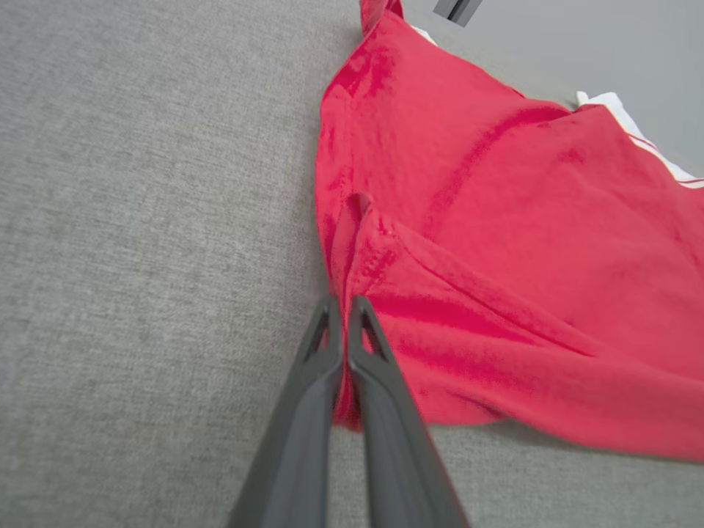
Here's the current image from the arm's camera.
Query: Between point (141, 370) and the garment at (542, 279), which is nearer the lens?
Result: point (141, 370)
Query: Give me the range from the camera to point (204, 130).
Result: approx. 148 mm
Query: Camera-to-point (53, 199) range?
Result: approx. 114 mm
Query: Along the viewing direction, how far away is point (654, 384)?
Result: approx. 158 mm
